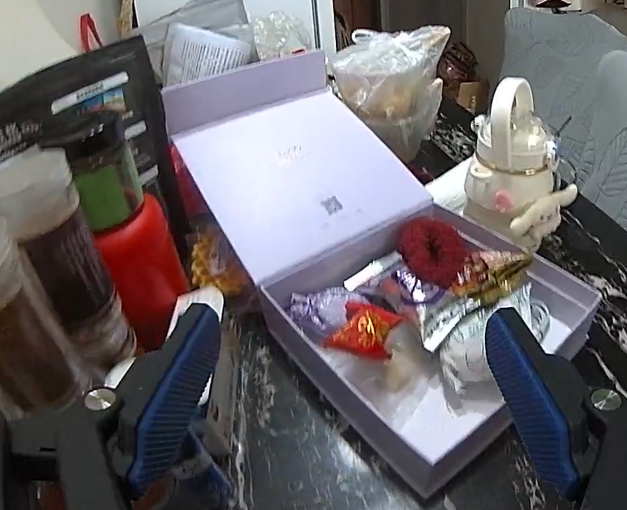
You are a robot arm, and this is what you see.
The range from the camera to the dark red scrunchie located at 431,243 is 0.44 m.
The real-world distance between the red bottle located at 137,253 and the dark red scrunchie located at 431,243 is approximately 0.28 m.
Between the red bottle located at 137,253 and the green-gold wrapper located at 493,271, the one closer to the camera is the red bottle.
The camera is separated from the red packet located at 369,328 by 0.34 m.
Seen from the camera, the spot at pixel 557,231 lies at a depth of 0.49 m.
